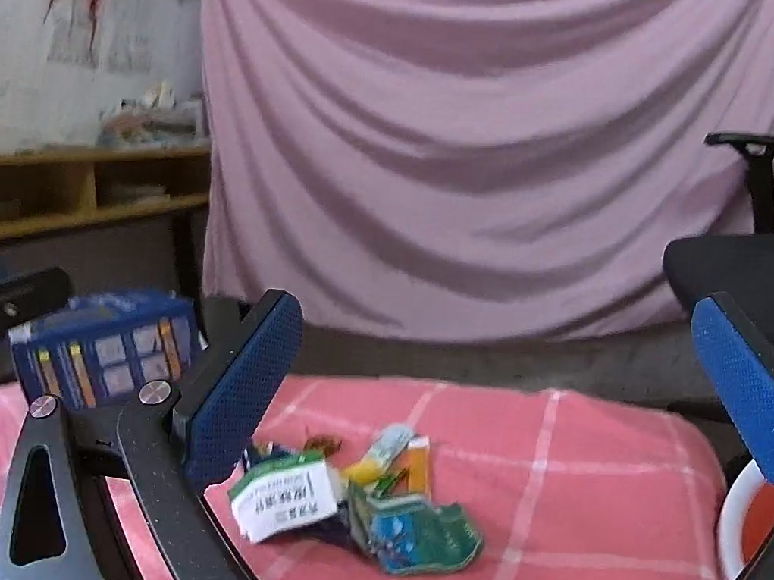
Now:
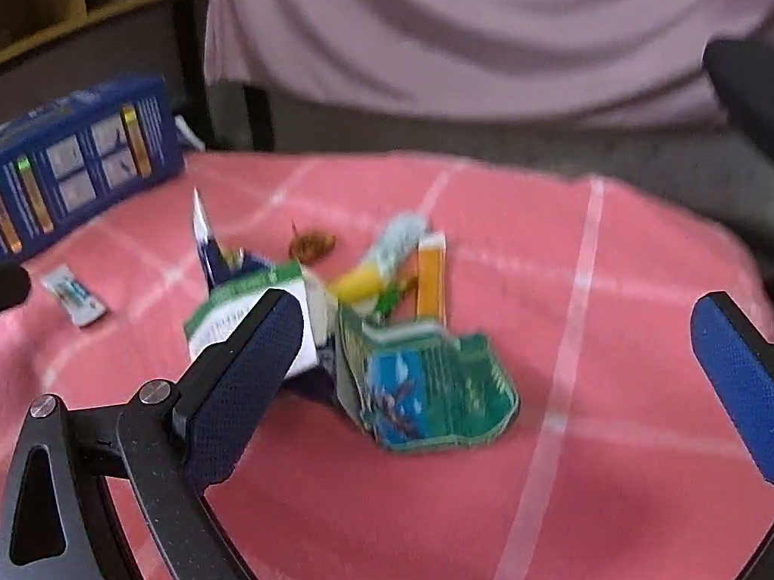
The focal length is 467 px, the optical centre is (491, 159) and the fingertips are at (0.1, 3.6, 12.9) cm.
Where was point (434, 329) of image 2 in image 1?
[420, 499]
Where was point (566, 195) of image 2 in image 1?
[528, 405]
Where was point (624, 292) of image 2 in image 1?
[572, 471]
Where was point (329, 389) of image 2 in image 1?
[344, 533]
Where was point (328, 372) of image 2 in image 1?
[343, 523]
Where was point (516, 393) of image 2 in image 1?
[482, 537]
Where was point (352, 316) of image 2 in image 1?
[360, 491]
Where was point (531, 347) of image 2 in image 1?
[495, 511]
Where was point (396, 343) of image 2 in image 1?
[393, 509]
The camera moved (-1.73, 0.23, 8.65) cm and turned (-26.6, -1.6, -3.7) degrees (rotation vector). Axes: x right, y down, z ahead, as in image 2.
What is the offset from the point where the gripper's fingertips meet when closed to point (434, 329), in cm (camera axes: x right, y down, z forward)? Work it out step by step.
Match in image 1: (420, 499)
Lens distortion: too large to triangulate
Depth: about 19.4 cm
Right of the camera: about -2.5 cm
Down from the camera: about 7.4 cm
Offset = (right, down, depth) - fingertips = (-2.5, 7.4, 19.4) - (0.1, 3.6, 12.9) = (-2.6, 3.8, 6.5) cm
Between the fingers? no
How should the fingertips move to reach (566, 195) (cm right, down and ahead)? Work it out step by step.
Match in image 1: (528, 405)
Lens distortion: large, but it has little effect on this depth
Without the rotation = (528, 405) rotated by (26.6, 1.6, 3.7) degrees = (529, 171)
Shift in x = 529 - 566 = -37 px
Pixels from centre = 529 - 491 = 38 px
Depth = (focal length * move right - pixels from centre * move ahead) / shift = (467 * (-1.73) - 38 * 8.65) / (-37) = (-807.91 - 328.7) / (-37) = -1136.61 / (-37) = 30.7 cm
Right of the camera = (x - centre x) * depth / focal length = (566 - 491) * 30.7 / 467 = 4.9 cm
Down from the camera = (y - centre y) * depth / focal length = (195 - 159) * 30.7 / 467 = 2.4 cm
Offset = (right, down, depth) - fingertips = (4.9, 2.4, 30.7) - (0.1, 3.6, 12.9) = (4.8, -1.2, 17.8) cm
Between the fingers? no
